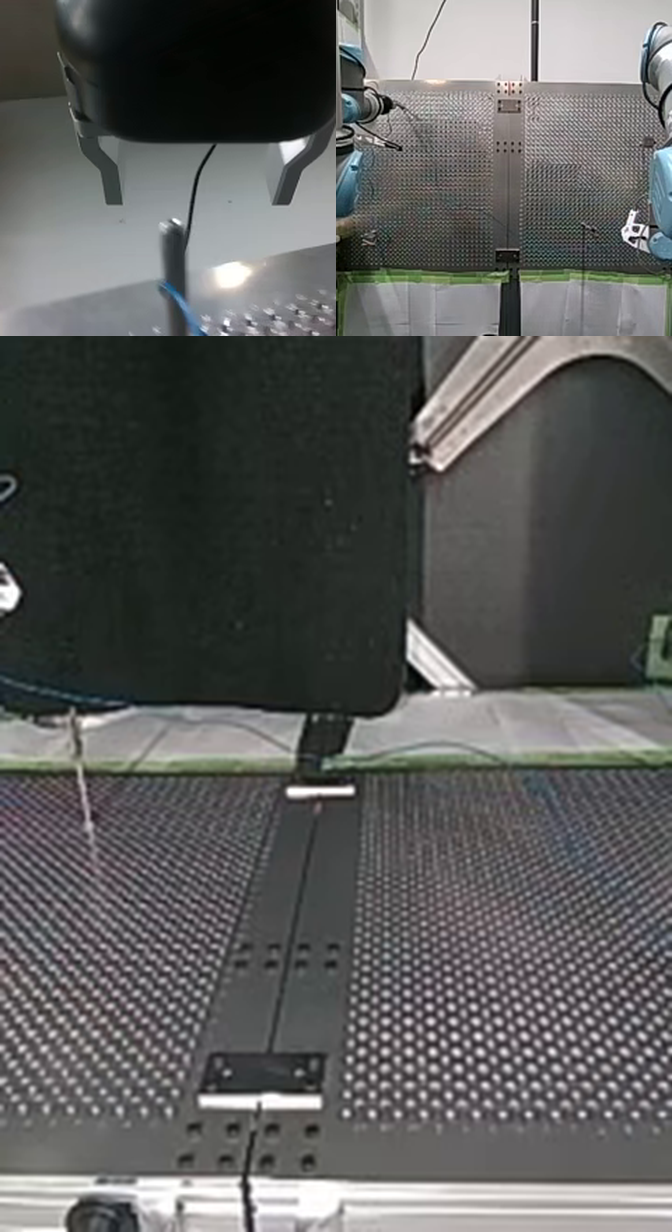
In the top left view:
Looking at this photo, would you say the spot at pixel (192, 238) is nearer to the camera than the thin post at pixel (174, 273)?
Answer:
No.
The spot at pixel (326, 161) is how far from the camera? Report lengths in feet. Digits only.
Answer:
5.7
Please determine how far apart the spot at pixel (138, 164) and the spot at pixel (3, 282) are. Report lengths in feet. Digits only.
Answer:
2.3
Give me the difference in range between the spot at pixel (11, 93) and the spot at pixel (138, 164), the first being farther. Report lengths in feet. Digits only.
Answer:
1.7
